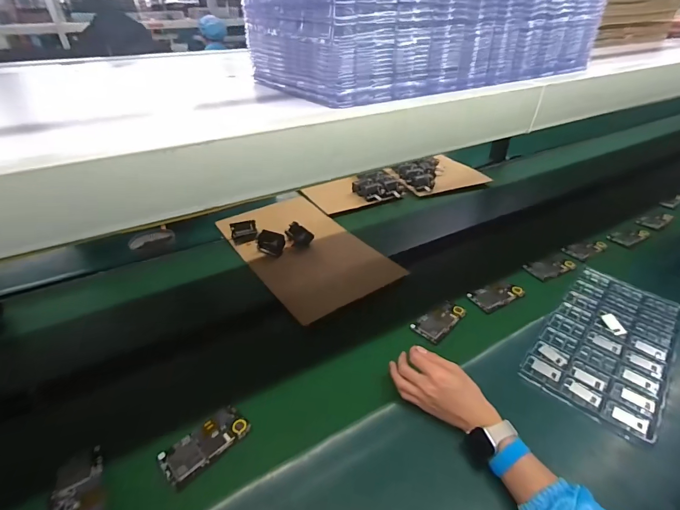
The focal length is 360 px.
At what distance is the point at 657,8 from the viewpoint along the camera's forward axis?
2.329 ft

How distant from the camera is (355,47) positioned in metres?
0.29

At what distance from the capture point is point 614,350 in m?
0.67

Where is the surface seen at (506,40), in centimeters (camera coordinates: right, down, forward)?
(17.3, -22.3, 37.7)

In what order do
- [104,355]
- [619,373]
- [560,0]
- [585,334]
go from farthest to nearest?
[104,355]
[585,334]
[619,373]
[560,0]

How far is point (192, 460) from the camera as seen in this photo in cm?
52.1

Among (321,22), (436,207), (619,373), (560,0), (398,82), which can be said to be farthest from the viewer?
(436,207)

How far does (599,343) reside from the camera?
2.226 feet

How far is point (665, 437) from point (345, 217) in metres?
0.83

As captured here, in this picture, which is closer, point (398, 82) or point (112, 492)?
point (398, 82)

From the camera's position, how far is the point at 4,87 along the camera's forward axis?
580 mm

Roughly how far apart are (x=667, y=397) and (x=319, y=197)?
3.095ft

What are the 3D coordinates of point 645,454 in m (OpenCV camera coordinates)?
(0.442, 0.288, 0.523)

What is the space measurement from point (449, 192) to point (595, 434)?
81.9 centimetres

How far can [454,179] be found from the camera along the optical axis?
1286 millimetres

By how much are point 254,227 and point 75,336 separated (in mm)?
479

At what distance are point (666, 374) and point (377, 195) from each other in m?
0.80

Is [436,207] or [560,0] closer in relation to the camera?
[560,0]

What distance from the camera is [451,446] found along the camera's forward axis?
538 mm

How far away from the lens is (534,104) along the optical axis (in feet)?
1.28

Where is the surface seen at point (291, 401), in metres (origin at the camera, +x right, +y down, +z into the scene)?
(-0.083, 0.249, 0.614)

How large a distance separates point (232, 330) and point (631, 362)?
77.0cm
